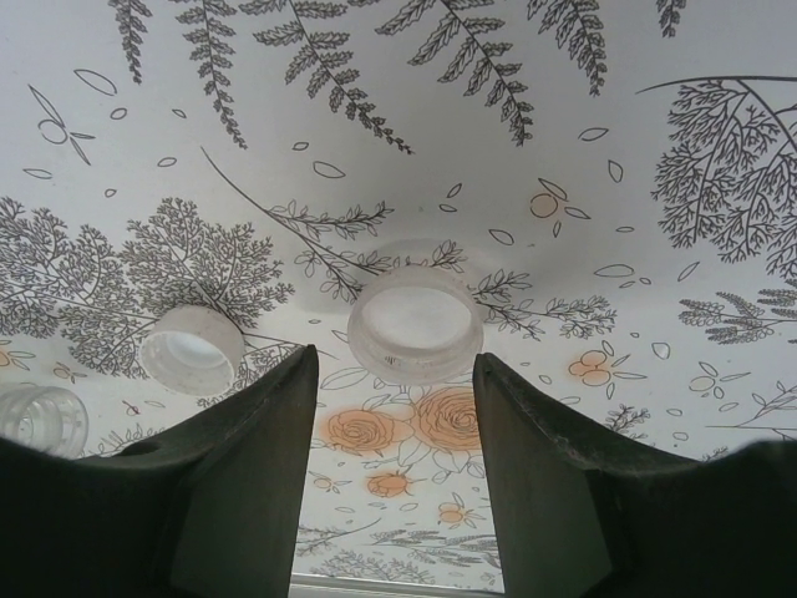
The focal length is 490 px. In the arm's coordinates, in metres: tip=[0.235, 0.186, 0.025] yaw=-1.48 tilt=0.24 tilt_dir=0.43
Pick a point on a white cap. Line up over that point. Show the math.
White cap: pixel (414, 322)
Going straight down, the gripper lands at: (399, 327)
Error right in the image ~ 0.004 m
Error up in the image ~ 0.003 m
Image right, in the arm's axes = (cos(yaw), sin(yaw)) = (cos(-1.48), sin(-1.48)) = (0.091, -0.996)
Image up, in the arm's axes = (-sin(yaw), cos(yaw)) = (0.996, 0.091)
Move = error right * image right + error up * image up = 0.004 * (0.091, -0.996) + 0.003 * (0.996, 0.091) = (0.003, -0.004) m
New position = tip + move = (0.235, 0.186) + (0.003, -0.004) = (0.238, 0.182) m
Distance to move = sqrt(0.003**2 + (-0.004)**2) = 0.005 m
Already lined up (within 0.02 m)? 0.005 < 0.02, so yes
